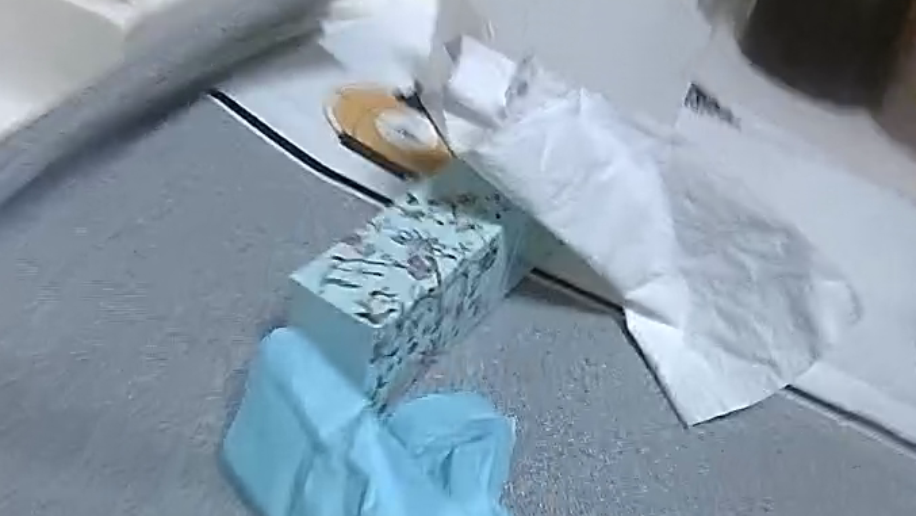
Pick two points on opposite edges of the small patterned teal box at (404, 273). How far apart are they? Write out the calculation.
Real size ≈ 3.9 cm
Endpoints: (361, 227), (463, 336)
Apparent size = √((463 - 361)² + (336 - 227)²) = 149 px
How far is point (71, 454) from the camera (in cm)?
21.7
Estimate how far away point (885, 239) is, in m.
0.34
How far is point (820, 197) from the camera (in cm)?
34.8
